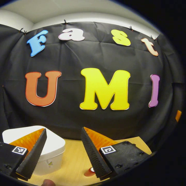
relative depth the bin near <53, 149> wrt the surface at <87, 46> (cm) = -39.0
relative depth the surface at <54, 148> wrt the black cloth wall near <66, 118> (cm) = -33.6
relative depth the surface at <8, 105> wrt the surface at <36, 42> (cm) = -7.2
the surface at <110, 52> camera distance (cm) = 55.6
